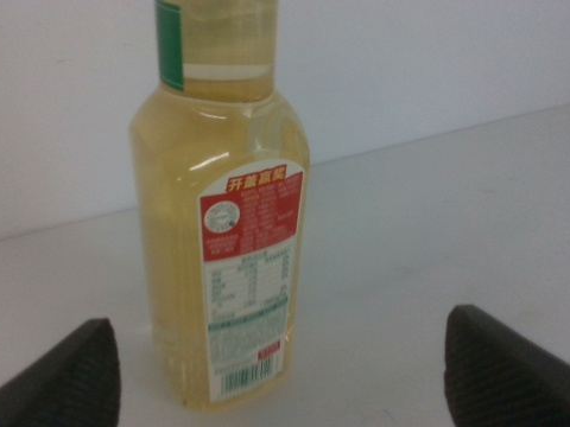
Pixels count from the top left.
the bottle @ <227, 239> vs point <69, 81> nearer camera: The bottle @ <227, 239>.
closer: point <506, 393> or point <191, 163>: Point <506, 393>.
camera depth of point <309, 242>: 0.368 metres.
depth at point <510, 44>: 0.492 metres.
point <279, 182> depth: 0.190 metres.
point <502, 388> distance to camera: 0.096 metres.
